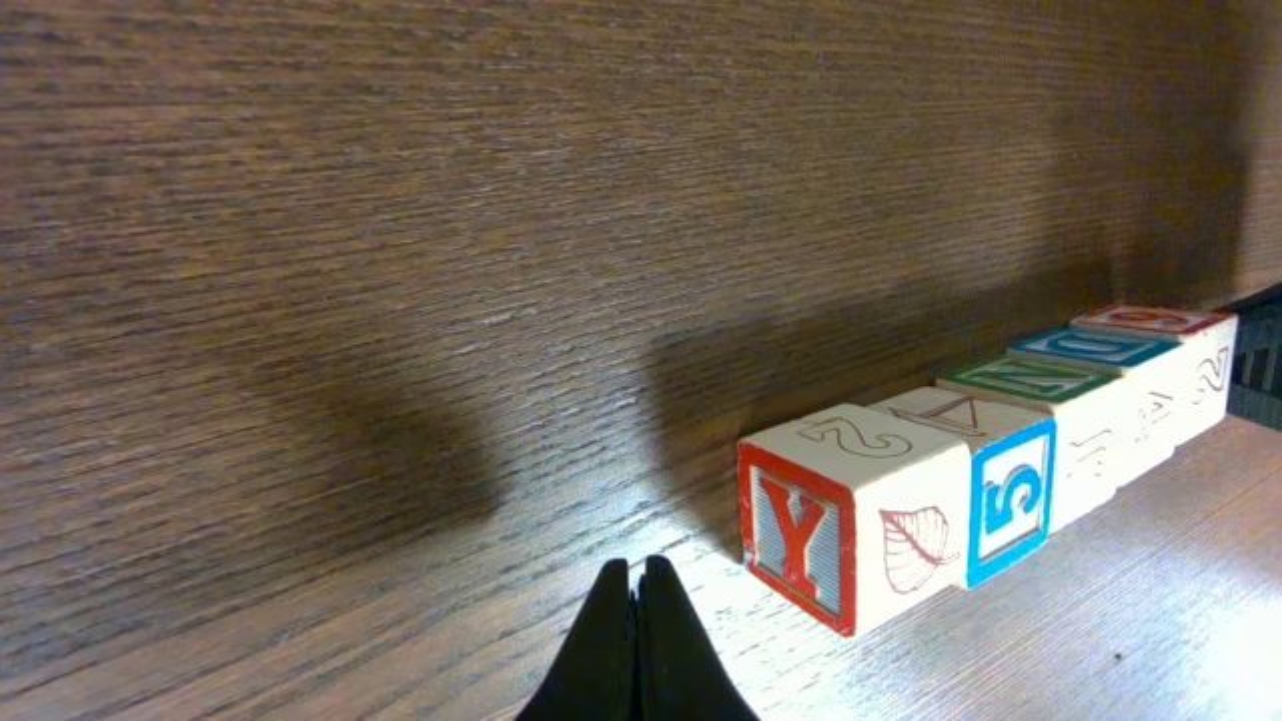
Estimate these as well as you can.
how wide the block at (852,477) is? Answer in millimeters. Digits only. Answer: 41
